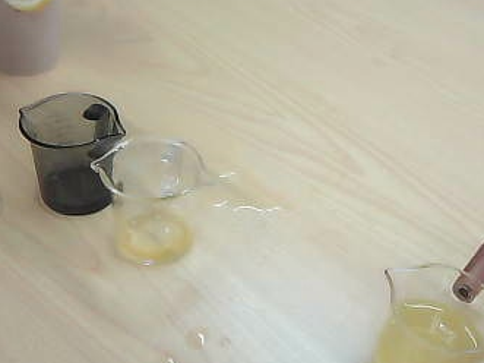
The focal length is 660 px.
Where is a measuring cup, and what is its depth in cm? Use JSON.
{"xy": [69, 129], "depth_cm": 44.6}
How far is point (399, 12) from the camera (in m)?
0.73
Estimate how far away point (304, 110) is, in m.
0.57
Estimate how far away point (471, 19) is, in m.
0.73
